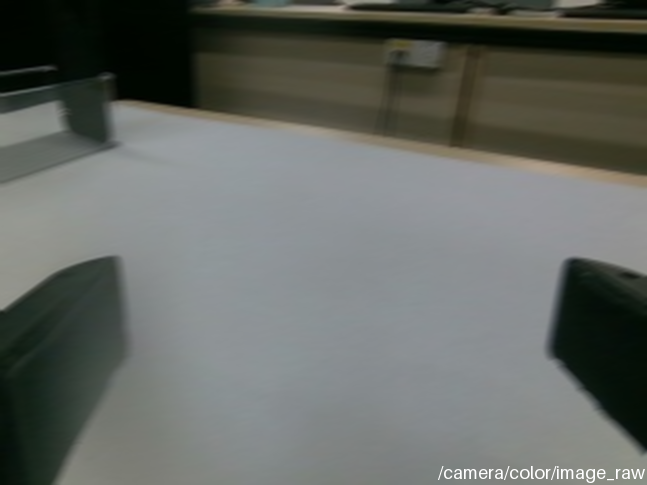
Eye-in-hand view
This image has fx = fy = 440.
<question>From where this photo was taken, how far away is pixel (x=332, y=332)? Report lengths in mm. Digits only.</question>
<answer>223</answer>
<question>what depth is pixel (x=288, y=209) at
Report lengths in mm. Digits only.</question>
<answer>342</answer>
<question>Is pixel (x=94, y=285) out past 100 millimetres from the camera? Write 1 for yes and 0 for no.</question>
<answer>0</answer>
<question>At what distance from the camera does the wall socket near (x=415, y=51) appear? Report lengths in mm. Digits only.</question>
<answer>1412</answer>
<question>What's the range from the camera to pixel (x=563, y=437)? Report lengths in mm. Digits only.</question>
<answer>176</answer>
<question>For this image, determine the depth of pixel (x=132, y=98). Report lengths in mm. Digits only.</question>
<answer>1240</answer>
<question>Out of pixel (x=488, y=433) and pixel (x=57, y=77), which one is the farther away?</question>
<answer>pixel (x=57, y=77)</answer>
